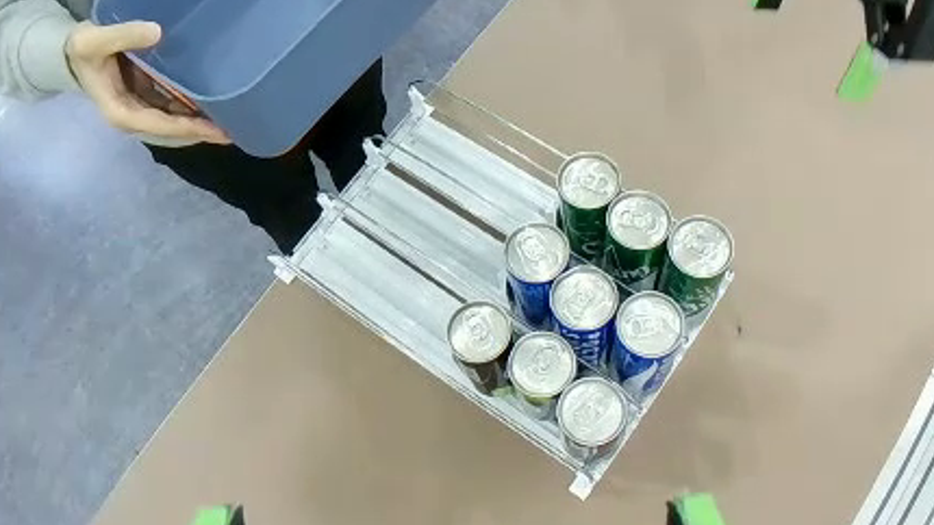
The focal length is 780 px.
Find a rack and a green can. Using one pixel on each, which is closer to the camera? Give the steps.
Rack: at (405, 246), depth ≈ 77.4 cm
Green can: at (700, 244), depth ≈ 58.5 cm
Depths: 58.5 < 77.4
Closer: green can
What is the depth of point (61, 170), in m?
2.026
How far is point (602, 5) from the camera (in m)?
0.851
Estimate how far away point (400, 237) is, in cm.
77.7
